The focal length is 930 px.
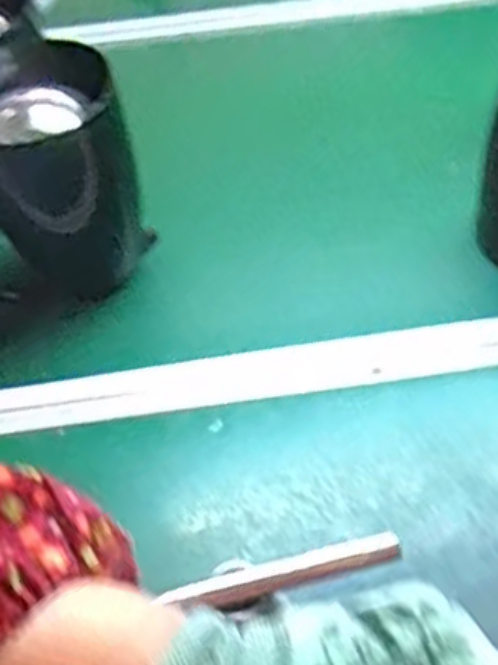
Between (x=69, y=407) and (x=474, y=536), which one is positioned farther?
(x=69, y=407)

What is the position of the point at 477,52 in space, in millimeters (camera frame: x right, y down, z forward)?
(263, -322, 1072)

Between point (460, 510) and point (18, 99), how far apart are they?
1.454ft

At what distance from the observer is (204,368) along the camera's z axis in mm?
746

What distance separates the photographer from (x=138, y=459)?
70.1 cm

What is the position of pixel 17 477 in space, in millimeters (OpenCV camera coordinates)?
(-67, 43, 279)

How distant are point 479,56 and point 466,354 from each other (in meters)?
0.485

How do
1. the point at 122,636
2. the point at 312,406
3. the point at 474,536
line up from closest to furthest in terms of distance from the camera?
the point at 122,636, the point at 474,536, the point at 312,406

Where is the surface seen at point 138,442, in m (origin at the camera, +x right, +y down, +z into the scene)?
(-0.083, 0.084, 0.713)

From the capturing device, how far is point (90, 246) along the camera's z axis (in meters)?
0.835

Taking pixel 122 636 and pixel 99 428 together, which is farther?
pixel 99 428

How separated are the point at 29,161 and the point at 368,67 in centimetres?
46.3

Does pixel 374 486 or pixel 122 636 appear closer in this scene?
pixel 122 636

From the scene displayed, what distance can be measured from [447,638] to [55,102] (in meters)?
0.599

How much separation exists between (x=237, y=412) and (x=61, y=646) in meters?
0.480

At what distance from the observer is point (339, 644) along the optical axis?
238 mm

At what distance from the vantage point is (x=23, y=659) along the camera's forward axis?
243mm

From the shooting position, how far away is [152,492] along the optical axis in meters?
0.679

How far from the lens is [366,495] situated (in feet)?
2.149

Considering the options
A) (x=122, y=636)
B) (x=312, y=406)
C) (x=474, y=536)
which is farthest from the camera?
(x=312, y=406)

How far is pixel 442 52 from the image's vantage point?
3.531ft

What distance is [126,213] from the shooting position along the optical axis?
821 millimetres

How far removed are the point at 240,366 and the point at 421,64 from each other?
516 millimetres
